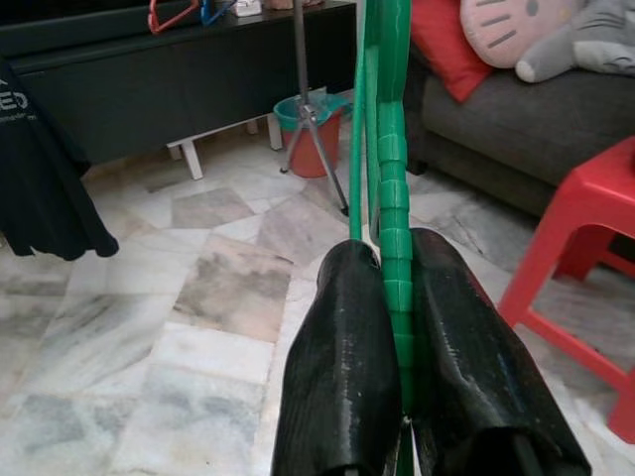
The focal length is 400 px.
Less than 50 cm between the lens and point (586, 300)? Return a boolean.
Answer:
False
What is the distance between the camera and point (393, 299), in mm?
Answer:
~73 mm.
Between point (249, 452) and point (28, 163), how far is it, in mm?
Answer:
~720 mm.
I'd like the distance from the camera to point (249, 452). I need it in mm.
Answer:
~769 mm.
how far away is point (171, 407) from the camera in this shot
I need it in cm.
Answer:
~84.9 cm.
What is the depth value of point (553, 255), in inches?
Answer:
~30.2 in.
